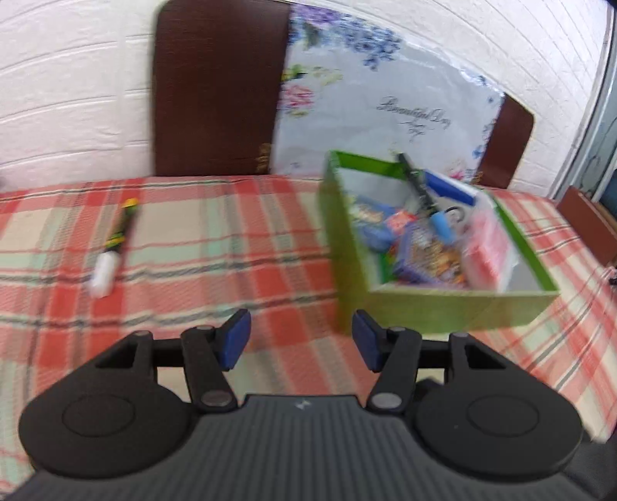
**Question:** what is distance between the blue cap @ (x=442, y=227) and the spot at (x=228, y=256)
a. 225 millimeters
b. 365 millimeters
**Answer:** a

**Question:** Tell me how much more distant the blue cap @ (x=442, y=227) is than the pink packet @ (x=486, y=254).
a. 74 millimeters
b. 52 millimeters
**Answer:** b

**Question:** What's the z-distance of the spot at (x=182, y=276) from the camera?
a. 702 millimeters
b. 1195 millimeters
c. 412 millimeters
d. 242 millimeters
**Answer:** d

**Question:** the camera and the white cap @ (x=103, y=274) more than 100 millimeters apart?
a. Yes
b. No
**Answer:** a

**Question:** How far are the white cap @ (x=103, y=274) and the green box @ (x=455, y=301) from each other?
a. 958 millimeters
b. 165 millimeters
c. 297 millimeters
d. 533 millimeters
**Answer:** c

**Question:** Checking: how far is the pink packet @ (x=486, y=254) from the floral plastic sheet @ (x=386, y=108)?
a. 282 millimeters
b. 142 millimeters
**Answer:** a

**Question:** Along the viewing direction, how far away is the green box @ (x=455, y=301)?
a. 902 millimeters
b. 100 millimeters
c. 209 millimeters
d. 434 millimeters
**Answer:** c

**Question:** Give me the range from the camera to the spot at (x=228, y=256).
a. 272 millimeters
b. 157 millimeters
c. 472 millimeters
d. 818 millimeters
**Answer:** a

